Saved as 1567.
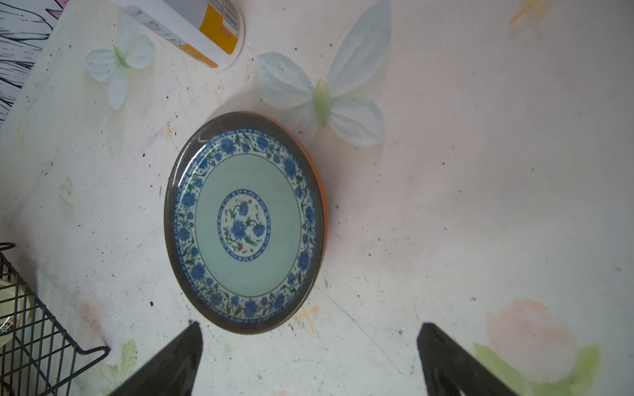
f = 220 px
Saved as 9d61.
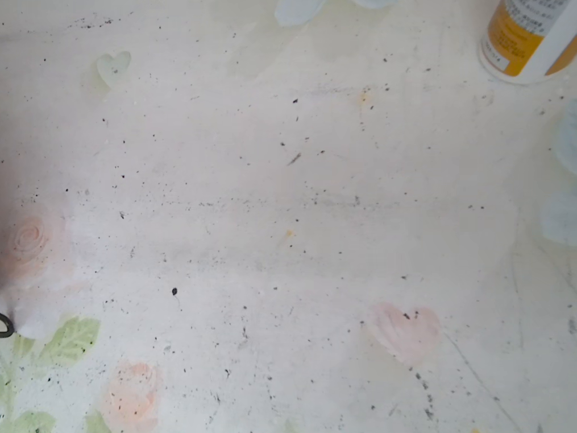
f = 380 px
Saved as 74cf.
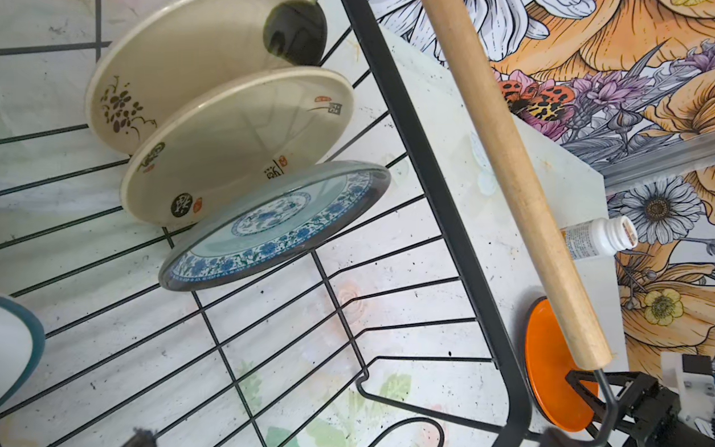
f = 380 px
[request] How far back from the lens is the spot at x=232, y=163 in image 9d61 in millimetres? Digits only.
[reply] 281
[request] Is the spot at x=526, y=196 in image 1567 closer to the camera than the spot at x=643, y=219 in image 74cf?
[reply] Yes
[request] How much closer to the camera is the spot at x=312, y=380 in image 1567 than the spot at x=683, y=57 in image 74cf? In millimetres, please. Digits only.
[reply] 334
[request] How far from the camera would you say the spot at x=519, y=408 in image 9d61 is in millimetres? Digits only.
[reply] 226
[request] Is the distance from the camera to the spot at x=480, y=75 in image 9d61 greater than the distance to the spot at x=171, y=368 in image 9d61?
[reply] Yes
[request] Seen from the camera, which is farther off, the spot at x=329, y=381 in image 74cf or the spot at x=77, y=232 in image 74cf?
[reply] spot at x=329, y=381 in image 74cf
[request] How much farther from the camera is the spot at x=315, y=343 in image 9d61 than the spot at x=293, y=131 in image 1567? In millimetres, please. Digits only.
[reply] 65
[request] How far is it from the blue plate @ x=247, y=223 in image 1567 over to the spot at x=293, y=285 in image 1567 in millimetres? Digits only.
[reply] 59
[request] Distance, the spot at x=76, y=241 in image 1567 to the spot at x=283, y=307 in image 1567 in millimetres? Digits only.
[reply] 331
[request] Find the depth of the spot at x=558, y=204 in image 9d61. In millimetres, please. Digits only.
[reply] 259
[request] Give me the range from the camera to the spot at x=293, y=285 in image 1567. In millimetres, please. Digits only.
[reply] 155
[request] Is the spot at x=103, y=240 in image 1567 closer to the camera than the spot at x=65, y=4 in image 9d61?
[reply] Yes
